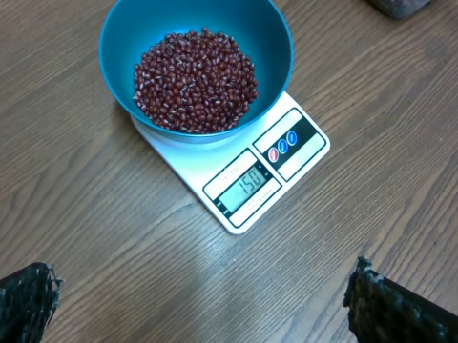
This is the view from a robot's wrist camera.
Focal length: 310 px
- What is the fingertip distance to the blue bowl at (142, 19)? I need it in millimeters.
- The blue bowl at (142, 19) sits 284mm from the gripper's fingertips.
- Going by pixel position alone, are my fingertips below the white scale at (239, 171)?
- Yes.
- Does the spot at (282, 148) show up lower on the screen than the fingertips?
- No.
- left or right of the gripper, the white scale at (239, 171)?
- The side of the gripper that the white scale at (239, 171) is on is the right.
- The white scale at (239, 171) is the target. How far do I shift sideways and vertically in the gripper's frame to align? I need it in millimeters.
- The sideways and vertical offset from the gripper's axis to the white scale at (239, 171) is 37mm right and 69mm down.
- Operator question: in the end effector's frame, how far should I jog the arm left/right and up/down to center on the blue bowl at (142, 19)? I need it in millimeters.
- In the gripper's own frame, pointing the fingers straight at the blue bowl at (142, 19) calls for a shift of 61mm left and 74mm up.
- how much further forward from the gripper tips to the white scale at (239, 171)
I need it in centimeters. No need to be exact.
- For the fingertips to be even with the white scale at (239, 171), the arm must advance 22cm.
